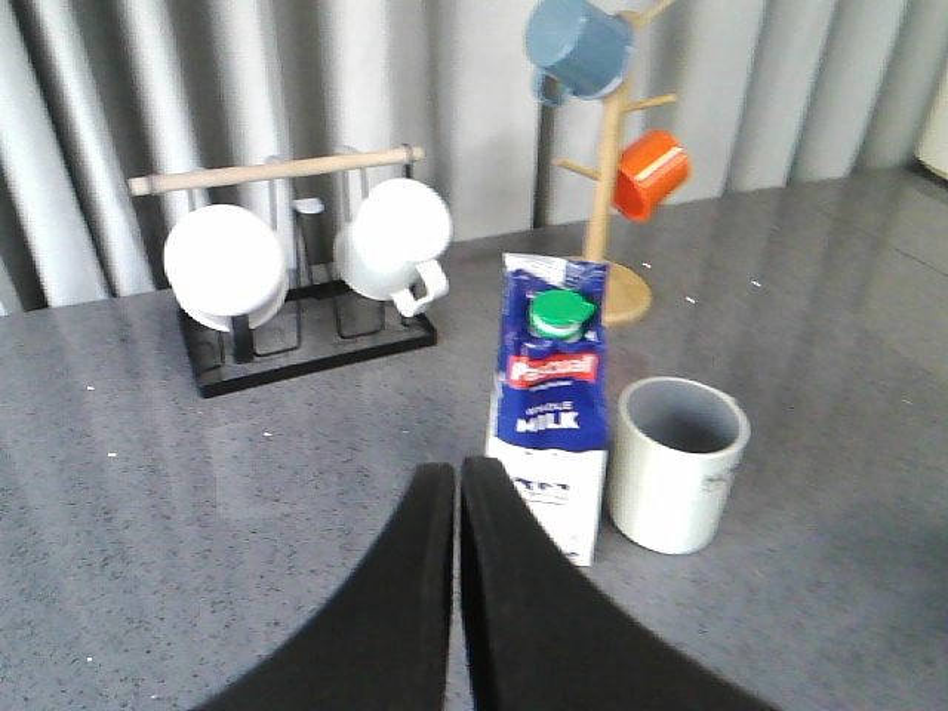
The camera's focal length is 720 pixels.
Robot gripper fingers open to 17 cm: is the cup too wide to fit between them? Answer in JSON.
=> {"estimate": false}
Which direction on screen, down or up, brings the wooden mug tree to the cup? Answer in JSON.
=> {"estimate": "down"}
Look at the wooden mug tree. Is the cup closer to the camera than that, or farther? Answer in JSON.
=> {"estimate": "closer"}
